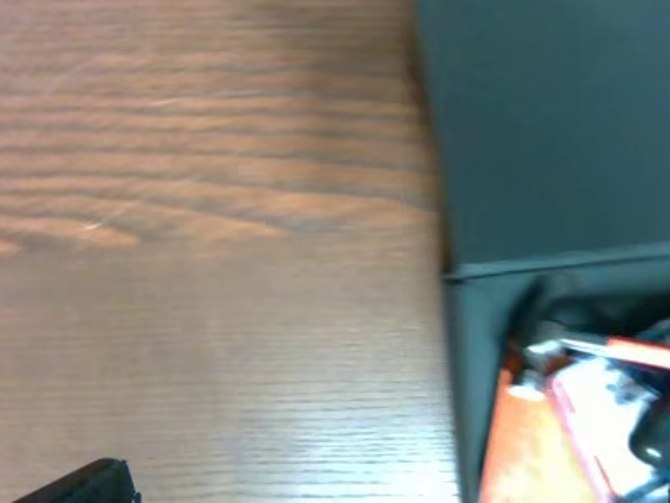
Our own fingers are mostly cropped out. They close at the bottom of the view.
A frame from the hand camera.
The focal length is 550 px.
How far the fingers are from the lid near (665, 124)? Answer in inches.
7.9 in.
